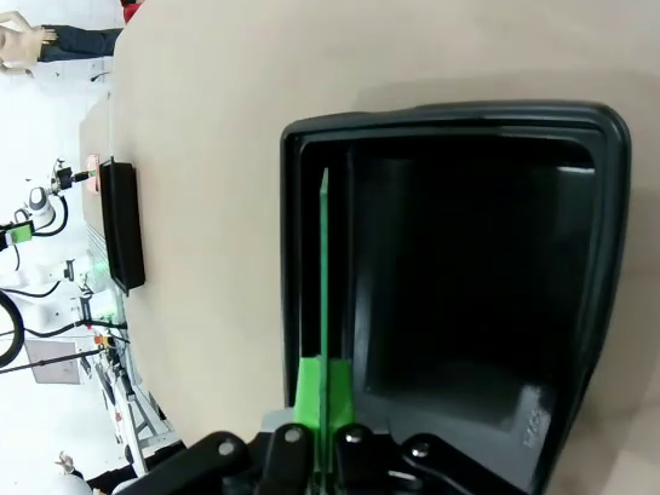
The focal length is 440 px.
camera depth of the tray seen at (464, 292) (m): 0.152
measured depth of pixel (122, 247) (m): 0.515
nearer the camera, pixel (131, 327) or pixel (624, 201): pixel (624, 201)
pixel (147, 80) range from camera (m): 0.453
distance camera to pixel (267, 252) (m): 0.267
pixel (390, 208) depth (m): 0.177
